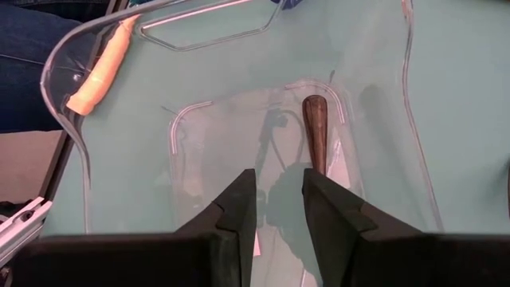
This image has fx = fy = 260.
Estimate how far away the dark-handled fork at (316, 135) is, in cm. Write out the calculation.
Actual span ≈ 1.5 cm
Opposite edges: (307, 135), (327, 135)
Span in the image = 327 - 307 = 20 px
Depth = focal length · actual span / span in the image = 260 · 1.5 / 20 = 19.5 cm
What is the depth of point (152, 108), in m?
0.23
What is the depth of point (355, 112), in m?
0.20
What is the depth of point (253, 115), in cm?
21.6
